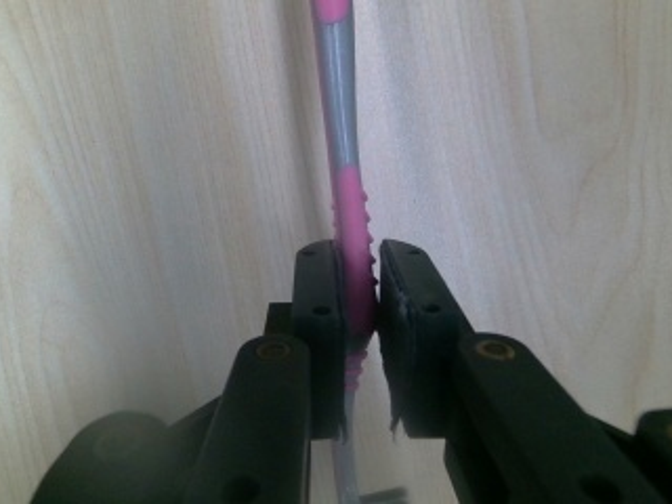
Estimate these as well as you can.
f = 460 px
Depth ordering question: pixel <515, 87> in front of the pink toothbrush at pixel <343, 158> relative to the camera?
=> no
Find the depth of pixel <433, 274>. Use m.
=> 0.089 metres
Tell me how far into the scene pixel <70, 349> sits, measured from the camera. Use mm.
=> 142 millimetres
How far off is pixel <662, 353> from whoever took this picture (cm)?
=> 15.6 centimetres
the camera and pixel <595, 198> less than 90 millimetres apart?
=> no
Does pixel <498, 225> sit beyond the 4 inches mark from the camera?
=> yes
